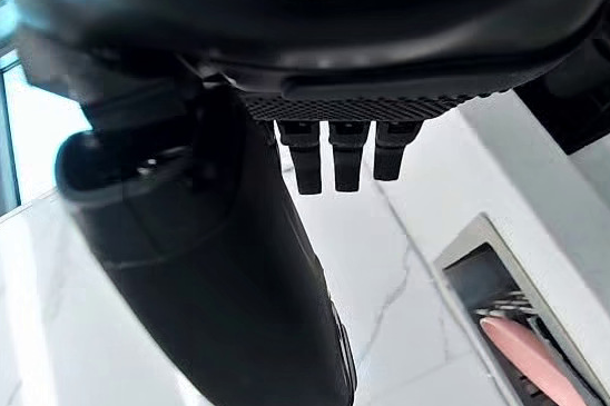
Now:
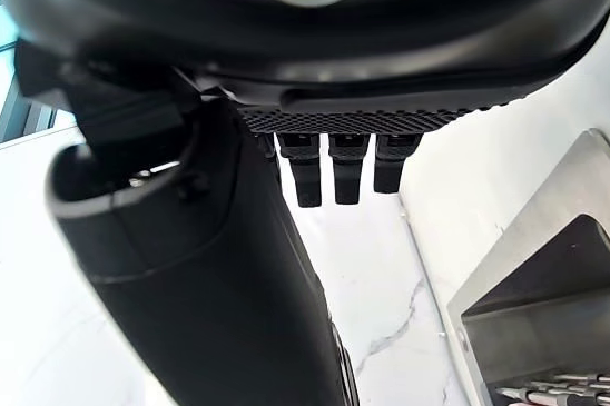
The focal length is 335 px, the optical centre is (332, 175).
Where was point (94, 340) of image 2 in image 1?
hidden
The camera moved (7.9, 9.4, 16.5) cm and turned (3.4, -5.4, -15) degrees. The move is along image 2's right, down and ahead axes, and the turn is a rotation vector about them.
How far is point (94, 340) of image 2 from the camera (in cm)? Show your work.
Match in image 1: hidden, so can't triangulate
Estimated depth ≈ 50.4 cm
